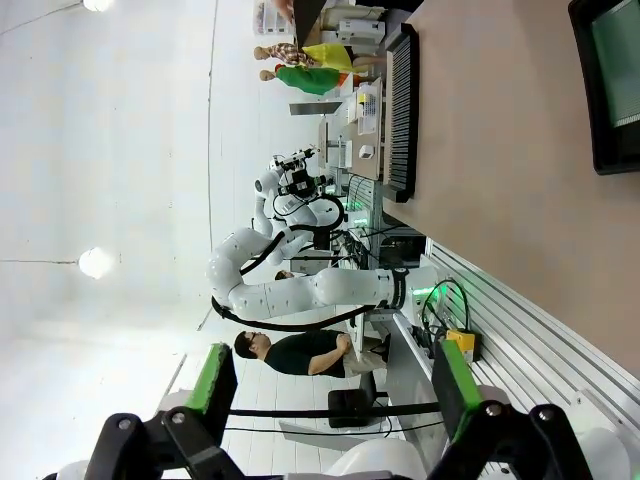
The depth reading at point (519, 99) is 0.4 m.
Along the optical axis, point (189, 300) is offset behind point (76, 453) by 3.4 m.
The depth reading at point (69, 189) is 4.8 m.
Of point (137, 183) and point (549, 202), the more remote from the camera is point (137, 183).
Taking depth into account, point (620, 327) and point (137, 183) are 5.8 m apart.
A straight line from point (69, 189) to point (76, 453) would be 4.2 m long.
